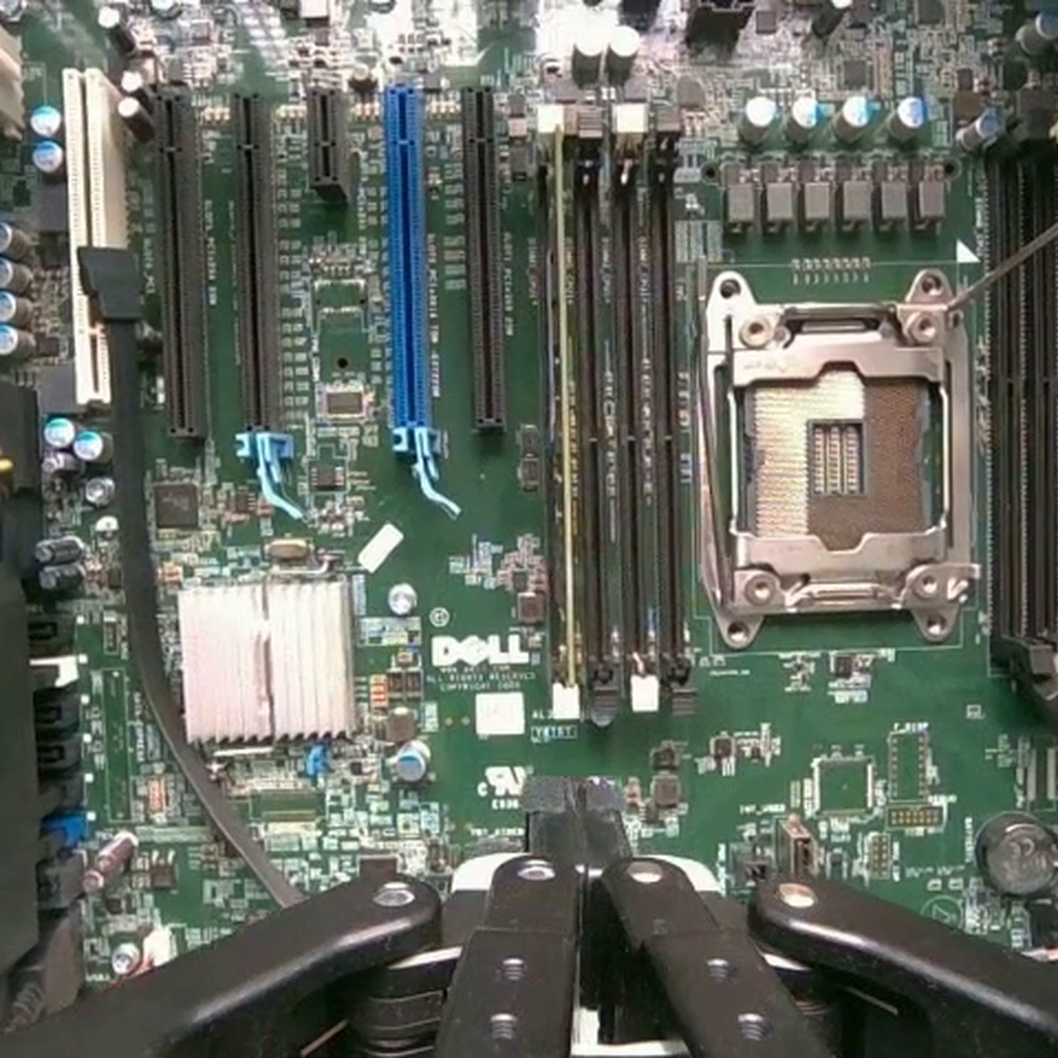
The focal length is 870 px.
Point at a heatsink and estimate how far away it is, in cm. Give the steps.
Pixel: (265, 649)
Edges: (181, 667), (350, 657)
Span in pixels = √((350 − 181)² + (667 − 657)²) = 169 px
Actual span ≈ 4.6 cm
Depth = focal length × actual span ÷ span in pixels = 870 × 4.6 ÷ 169 = 23.7 cm
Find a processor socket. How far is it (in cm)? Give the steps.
Pixel: (832, 406)
Edges: (831, 306), (841, 610)
Span in pixels = √((841 − 831)² + (610 − 306)²) = 304 px
Actual span ≈ 8.3 cm
Depth = focal length × actual span ÷ span in pixels = 870 × 8.3 ÷ 304 = 23.8 cm
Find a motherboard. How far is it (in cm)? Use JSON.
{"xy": [587, 441], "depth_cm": 23.7}
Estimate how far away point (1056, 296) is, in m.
0.24
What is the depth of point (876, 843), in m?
0.25
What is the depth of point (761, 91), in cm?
23.8
